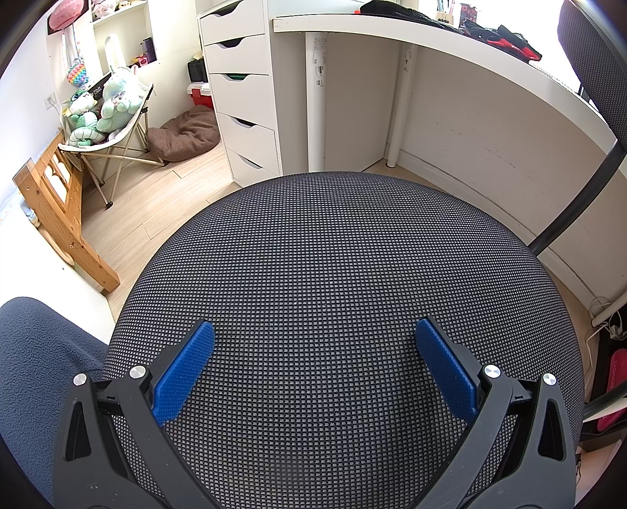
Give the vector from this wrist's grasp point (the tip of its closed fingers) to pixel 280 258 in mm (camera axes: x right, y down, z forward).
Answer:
(-19, -34, 1)

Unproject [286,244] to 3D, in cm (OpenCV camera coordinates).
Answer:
(-1.6, -0.5, 13.6)

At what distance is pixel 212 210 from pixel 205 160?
1095 millimetres

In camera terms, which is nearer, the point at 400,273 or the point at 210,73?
the point at 400,273

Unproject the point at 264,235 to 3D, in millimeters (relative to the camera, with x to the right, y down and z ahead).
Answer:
(-29, -11, 141)

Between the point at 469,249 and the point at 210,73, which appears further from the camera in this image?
the point at 210,73

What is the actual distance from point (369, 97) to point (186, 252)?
746mm

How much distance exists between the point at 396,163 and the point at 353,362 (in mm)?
1054

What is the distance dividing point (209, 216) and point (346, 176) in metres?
0.106

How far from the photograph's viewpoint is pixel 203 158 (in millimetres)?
1059

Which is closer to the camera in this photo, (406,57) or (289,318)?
(289,318)

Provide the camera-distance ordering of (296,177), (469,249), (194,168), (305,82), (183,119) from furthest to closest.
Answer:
(183,119) > (194,168) > (305,82) > (296,177) > (469,249)

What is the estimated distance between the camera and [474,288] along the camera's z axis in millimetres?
113

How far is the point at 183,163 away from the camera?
1043 millimetres

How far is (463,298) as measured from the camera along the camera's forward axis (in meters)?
0.110

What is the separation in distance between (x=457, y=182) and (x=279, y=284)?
971 millimetres

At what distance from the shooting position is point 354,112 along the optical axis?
634 mm

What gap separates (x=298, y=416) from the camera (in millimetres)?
82

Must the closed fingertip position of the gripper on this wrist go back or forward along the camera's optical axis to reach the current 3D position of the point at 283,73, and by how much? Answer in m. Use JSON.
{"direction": "forward", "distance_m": 0.281}

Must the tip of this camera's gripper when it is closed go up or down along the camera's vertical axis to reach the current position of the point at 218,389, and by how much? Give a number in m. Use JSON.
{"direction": "down", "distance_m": 0.023}

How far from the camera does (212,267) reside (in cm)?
12.8

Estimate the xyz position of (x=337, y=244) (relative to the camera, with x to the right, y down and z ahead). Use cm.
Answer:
(1.3, -0.5, 13.5)

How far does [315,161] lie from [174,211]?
618mm

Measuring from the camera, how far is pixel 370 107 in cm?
66.9

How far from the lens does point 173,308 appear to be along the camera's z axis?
0.112 metres

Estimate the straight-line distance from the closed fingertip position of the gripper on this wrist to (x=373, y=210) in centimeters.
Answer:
7.8

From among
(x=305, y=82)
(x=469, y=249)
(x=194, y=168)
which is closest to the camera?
(x=469, y=249)
